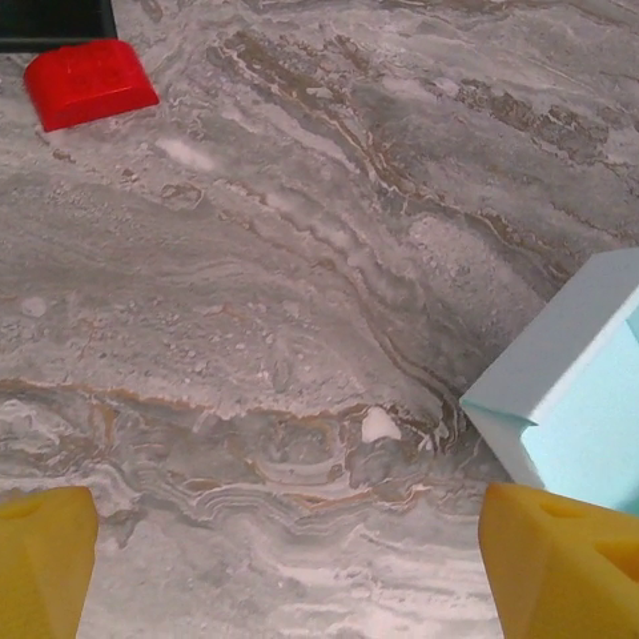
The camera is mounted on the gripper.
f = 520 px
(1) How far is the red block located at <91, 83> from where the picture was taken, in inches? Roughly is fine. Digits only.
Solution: 11
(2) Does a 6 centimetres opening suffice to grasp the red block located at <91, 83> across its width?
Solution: yes
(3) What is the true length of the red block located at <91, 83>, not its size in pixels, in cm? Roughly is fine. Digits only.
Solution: 6
